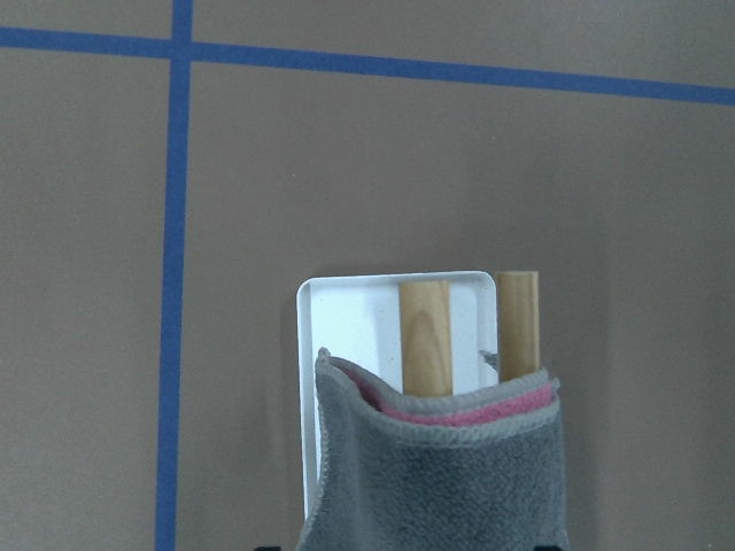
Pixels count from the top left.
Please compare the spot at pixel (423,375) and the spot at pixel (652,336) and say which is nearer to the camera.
the spot at pixel (423,375)
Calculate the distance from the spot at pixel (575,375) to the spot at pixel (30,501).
29.4 cm
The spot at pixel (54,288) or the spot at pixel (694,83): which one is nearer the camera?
the spot at pixel (54,288)
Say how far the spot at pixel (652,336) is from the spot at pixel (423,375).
20.8 cm
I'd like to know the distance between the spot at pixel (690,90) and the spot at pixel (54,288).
36.6 cm
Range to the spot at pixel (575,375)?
30.3 cm
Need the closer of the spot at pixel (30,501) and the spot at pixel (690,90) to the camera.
the spot at pixel (30,501)
